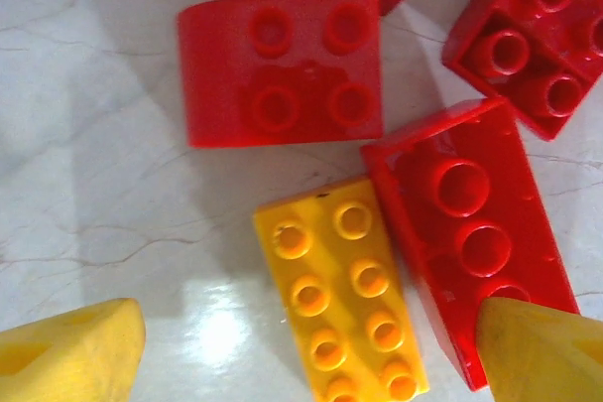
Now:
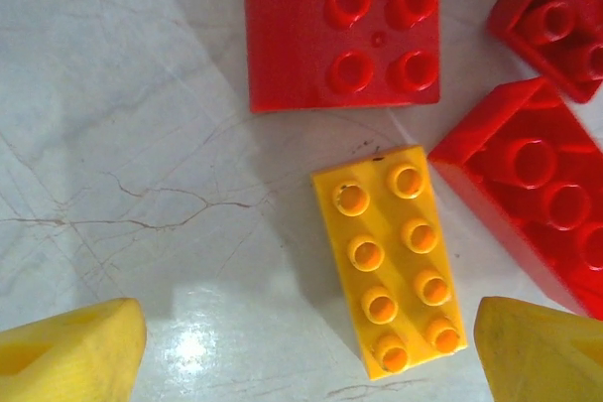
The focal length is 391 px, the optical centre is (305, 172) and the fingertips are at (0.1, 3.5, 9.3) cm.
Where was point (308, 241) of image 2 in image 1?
[257, 278]
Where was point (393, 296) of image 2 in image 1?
[343, 340]
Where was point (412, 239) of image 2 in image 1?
[359, 282]
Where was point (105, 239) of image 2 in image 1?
[46, 277]
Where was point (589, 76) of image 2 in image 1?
[550, 113]
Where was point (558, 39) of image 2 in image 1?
[511, 73]
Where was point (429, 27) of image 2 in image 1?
[368, 53]
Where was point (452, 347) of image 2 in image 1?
[408, 395]
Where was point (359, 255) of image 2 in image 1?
[302, 299]
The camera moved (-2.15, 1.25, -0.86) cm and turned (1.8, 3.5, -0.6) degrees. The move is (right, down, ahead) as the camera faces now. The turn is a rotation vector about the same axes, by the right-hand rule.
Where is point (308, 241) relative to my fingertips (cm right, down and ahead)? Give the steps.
Match in image 1: (257, 278)
Lens distortion: small
With the camera's turn undone = (257, 278) rotated by (-1.8, -3.5, 0.6) degrees = (231, 292)
Parallax in x = 231 − 308 = -77 px
Pixels from centre = 231 − 305 = -74 px
Depth = (focal length × move right − pixels from centre × move ahead) / parallax = (391 × (-2.15) − (-74) × (-0.86)) / (-77) = (-840.65 − 63.64) / (-77) = -904.29 / (-77) = 11.7 cm
Right of the camera = (x − centre x) × depth / focal length = (308 − 305) × 11.7 / 391 = 0.1 cm
Down from the camera = (y − centre y) × depth / focal length = (241 − 172) × 11.7 / 391 = 2.1 cm
Offset = (right, down, depth) − fingertips = (0.1, 2.1, 11.7) − (0.1, 3.5, 9.3) = (0.0, -1.4, 2.4) cm
Between the fingers? no
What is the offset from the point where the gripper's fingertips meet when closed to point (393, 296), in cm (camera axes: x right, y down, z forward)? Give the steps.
Match in image 1: (343, 340)
Lens distortion: small
With the camera's turn undone = (343, 340) rotated by (-1.8, -3.5, 0.6) degrees = (318, 354)
Parallax in x = 318 − 393 = -75 px
Pixels from centre = 318 − 305 = 13 px
Depth = (focal length × move right − pixels from centre × move ahead) / parallax = (391 × (-2.15) − 13 × (-0.86)) / (-75) = (-840.65 − (-11.18)) / (-75) = -829.47 / (-75) = 11.1 cm
Right of the camera = (x − centre x) × depth / focal length = (393 − 305) × 11.1 / 391 = 2.5 cm
Down from the camera = (y − centre y) × depth / focal length = (296 − 172) × 11.1 / 391 = 3.5 cm
Offset = (right, down, depth) − fingertips = (2.5, 3.5, 11.1) − (0.1, 3.5, 9.3) = (2.4, 0.0, 1.8) cm
Between the fingers? no
